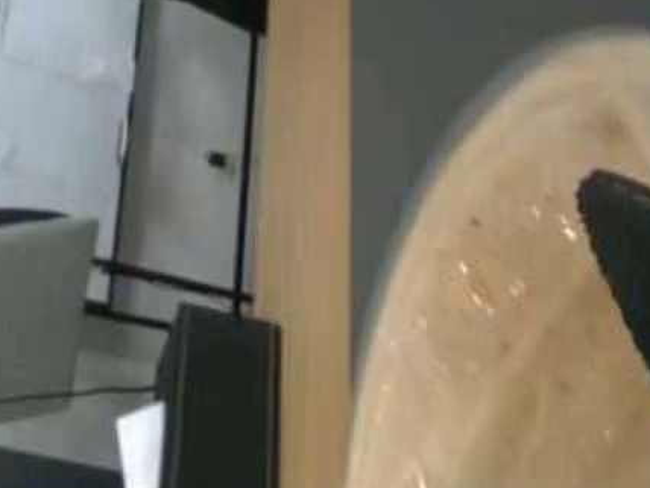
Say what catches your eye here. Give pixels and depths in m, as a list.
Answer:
- bowl (529, 362): 0.260 m

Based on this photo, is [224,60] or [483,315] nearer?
[483,315]

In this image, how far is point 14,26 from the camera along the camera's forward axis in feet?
10.067

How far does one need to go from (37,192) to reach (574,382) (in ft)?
9.804

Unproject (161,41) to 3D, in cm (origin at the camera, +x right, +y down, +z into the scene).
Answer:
(-75.0, -70.4, 332.8)

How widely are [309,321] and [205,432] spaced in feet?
0.372

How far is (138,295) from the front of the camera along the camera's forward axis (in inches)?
118.81

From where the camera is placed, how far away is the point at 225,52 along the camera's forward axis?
3.411m

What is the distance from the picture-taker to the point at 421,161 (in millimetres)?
433

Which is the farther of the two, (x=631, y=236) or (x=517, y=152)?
(x=517, y=152)

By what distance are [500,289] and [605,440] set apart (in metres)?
0.044

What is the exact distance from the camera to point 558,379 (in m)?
0.252

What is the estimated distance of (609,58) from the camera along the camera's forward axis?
187 mm

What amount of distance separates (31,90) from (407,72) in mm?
2918

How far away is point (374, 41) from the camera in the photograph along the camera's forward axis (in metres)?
0.530

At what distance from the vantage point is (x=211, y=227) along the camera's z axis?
125.91 inches

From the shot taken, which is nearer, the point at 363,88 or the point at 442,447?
the point at 442,447

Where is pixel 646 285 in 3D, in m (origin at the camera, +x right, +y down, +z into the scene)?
(0.044, 0.004, 0.112)
